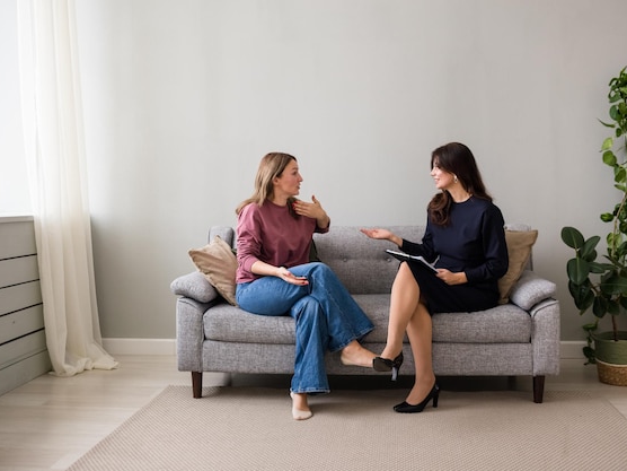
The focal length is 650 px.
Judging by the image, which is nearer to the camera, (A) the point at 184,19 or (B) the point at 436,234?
(B) the point at 436,234

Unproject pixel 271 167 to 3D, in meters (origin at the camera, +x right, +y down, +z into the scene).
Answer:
(-0.21, -0.33, 3.16)

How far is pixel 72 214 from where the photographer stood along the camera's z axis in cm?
374

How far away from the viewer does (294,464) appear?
7.56ft

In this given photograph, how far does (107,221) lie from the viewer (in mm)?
4042

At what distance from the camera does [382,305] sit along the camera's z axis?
10.2 ft

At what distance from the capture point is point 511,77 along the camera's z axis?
148 inches

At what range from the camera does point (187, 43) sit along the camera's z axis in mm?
3907

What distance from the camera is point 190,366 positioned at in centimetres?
307

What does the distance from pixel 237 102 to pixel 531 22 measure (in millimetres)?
1777

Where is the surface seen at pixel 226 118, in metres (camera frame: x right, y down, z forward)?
(-0.53, -0.71, 3.92)

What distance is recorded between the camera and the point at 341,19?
3799mm

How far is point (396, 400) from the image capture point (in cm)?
305

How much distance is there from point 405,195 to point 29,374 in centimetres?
231

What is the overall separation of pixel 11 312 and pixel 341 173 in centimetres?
195

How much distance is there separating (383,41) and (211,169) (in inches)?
50.4

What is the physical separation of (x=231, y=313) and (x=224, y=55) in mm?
1677

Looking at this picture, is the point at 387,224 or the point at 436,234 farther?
the point at 387,224

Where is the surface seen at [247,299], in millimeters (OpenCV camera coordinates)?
(-309, 301, 3038)

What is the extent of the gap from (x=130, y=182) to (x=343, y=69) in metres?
1.47

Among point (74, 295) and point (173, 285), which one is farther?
point (74, 295)
